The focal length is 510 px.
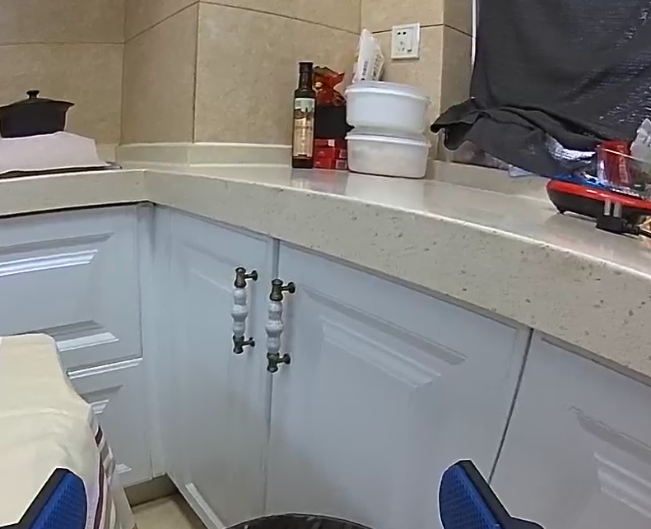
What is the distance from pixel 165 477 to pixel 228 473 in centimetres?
37.0

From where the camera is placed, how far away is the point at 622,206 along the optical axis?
0.50 m

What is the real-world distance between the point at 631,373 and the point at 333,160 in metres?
0.86

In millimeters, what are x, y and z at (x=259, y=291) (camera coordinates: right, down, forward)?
(-84, 35, 644)

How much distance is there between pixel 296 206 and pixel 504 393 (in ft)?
0.92

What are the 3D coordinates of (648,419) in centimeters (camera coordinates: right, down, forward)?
(22.8, 9.5, 28.6)

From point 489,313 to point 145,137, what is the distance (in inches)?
41.53

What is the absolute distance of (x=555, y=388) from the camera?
1.148 feet

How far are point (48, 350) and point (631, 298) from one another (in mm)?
556

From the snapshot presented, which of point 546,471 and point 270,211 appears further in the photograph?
point 270,211

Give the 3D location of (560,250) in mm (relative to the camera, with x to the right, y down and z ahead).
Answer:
(156, -14, 311)

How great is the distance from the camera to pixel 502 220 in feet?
1.40

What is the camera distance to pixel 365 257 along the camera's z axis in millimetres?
458

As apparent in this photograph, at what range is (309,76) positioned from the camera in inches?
40.36

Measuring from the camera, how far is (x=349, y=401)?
1.762 feet

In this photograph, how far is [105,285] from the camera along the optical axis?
875 millimetres

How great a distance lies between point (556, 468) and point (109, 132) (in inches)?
54.57

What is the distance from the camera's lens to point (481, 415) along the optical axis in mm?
407

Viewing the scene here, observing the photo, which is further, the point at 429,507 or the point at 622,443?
the point at 429,507

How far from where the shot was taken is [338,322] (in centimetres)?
54.0

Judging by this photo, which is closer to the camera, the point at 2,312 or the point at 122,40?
the point at 2,312

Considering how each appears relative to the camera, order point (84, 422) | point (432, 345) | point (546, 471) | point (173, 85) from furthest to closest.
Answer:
point (173, 85)
point (432, 345)
point (84, 422)
point (546, 471)

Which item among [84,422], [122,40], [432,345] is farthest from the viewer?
[122,40]
